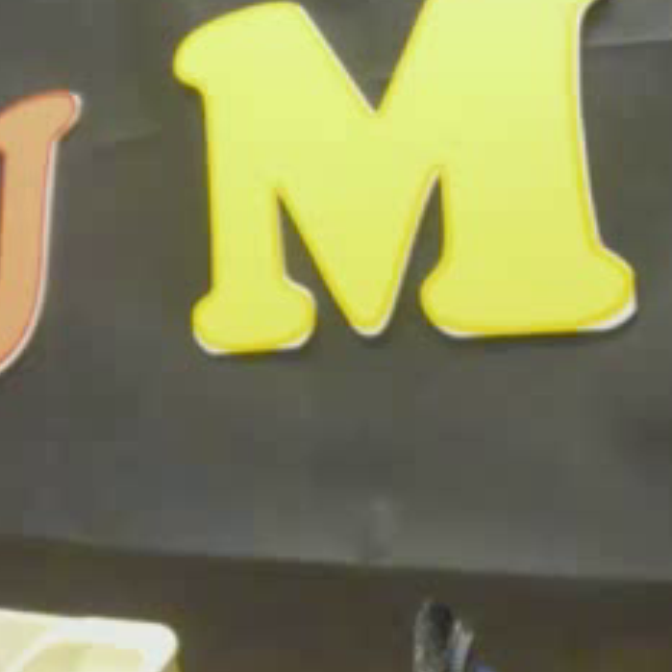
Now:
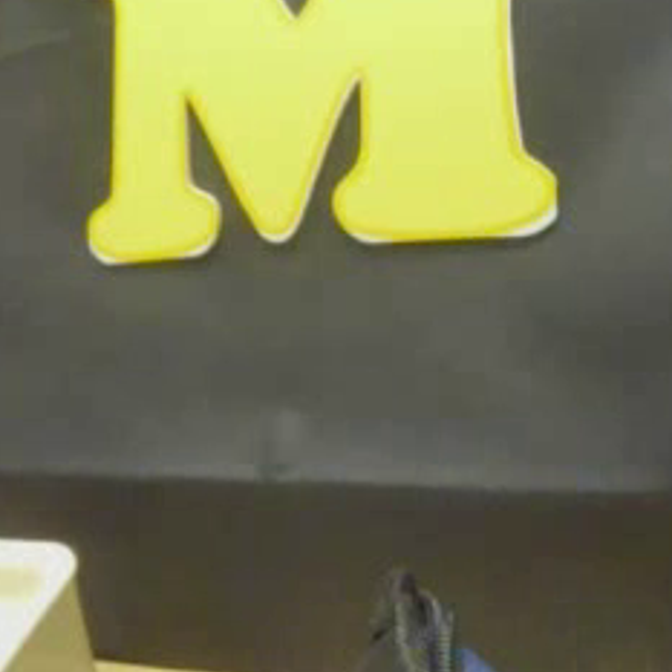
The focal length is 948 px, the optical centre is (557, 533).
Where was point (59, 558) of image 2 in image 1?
[160, 638]
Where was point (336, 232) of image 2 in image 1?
[425, 325]
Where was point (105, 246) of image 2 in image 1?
[209, 337]
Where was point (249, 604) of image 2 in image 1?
out of view
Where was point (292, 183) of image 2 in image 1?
[382, 277]
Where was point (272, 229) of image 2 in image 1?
[365, 322]
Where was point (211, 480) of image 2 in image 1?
[316, 559]
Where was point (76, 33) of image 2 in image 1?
[168, 125]
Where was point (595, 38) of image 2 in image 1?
[665, 125]
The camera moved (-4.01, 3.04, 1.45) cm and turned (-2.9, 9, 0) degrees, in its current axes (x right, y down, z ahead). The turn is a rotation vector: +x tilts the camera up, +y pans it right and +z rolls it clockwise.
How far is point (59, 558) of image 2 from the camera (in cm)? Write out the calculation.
Match in image 1: (160, 638)
Lens distortion: too large to triangulate
Estimated depth ~ 46.9 cm
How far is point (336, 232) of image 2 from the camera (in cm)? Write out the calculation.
Match in image 1: (425, 325)
Lens distortion: too large to triangulate
Estimated depth ~ 58.3 cm
